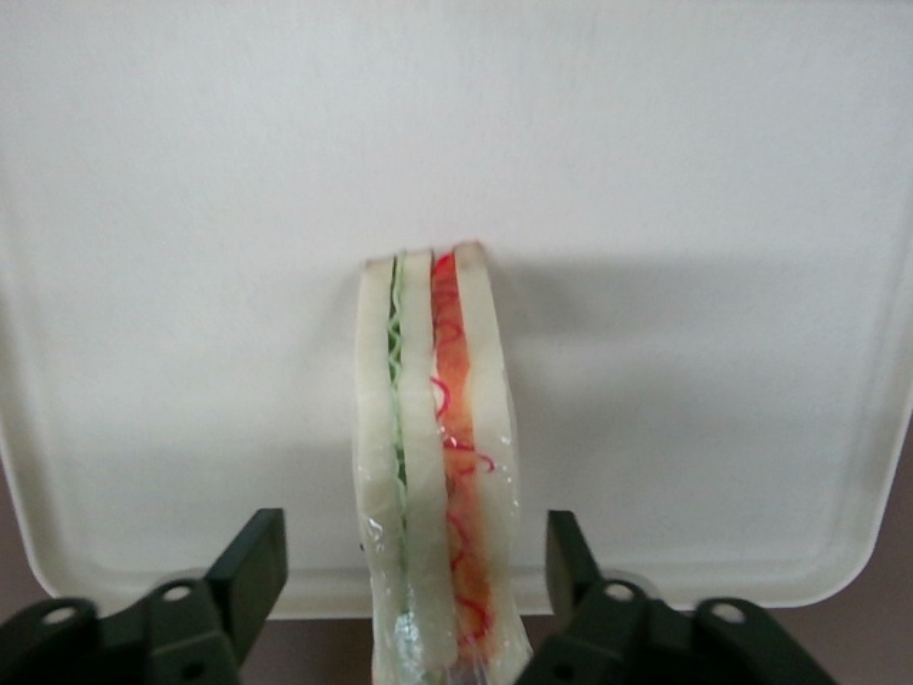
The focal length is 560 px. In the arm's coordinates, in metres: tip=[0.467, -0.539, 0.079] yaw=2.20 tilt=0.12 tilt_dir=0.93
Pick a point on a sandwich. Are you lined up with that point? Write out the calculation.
Sandwich: pixel (435, 457)
Going straight down, the gripper lands at: (419, 527)
Gap right in the picture ≈ 0.005 m
Gap up in the picture ≈ 0.024 m
Picture right, in the arm's axes = (cos(yaw), sin(yaw)) = (cos(2.20), sin(2.20)) = (-0.589, 0.808)
Picture up, in the arm's axes = (-sin(yaw), cos(yaw)) = (-0.808, -0.589)
Move = gap right × picture right + gap up × picture up = 0.005 × (-0.589, 0.808) + 0.024 × (-0.808, -0.589) = (-0.022, -0.010) m
Goal = tip + move = (0.467, -0.539) + (-0.022, -0.010) = (0.445, -0.549) m
Distance to move = √((-0.022)² + (-0.010)²) = 0.024 m
Lined up (within 0.02 m)? 0.024 ≥ 0.02, so no
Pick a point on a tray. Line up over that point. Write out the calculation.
Tray: pixel (685, 214)
Going straight down, the gripper lands at: (419, 527)
Gap right in the picture ≈ 0.103 m
Gap up in the picture ≈ 0.086 m
Picture right, in the arm's axes = (cos(yaw), sin(yaw)) = (cos(2.20), sin(2.20)) = (-0.589, 0.808)
Picture up, in the arm's axes = (-sin(yaw), cos(yaw)) = (-0.808, -0.589)
Move = gap right × picture right + gap up × picture up = 0.103 × (-0.589, 0.808) + 0.086 × (-0.808, -0.589) = (-0.130, 0.033) m
Goal = tip + move = (0.467, -0.539) + (-0.130, 0.033) = (0.337, -0.506) m
Distance to move = √((-0.130)² + 0.033²) = 0.134 m
Lined up to begin with (within 0.02 m)? 0.134 ≥ 0.02, so no
